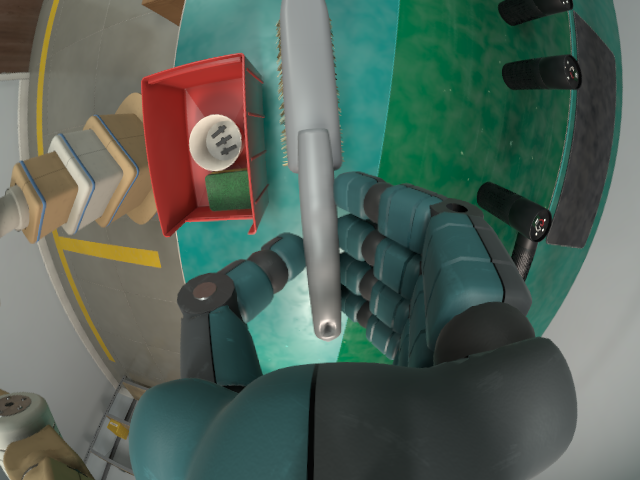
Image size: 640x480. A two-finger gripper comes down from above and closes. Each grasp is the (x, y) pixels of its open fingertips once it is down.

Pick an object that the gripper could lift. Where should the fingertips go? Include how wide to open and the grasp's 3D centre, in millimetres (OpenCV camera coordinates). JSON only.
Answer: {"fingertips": [[548, 49], [559, 95]], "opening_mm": 79, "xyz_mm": [376, -268, 205]}

